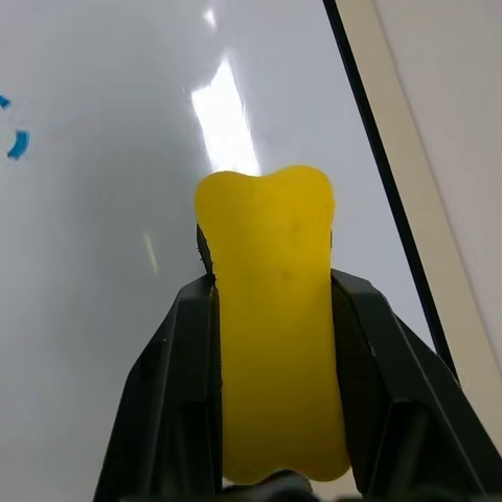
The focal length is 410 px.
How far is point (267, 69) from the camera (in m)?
0.149
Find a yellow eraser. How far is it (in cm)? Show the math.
Location: (265, 225)
Edge pixels: (262, 177), (286, 467)
Span in the image = √((286 - 262)² + (467 - 177)²) = 291 px
True span ≈ 6.0 cm
Depth = focal length × true span / span in the image = 410 × 6.0 / 291 = 8.5 cm
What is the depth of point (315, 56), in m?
0.152
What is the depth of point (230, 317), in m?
0.085
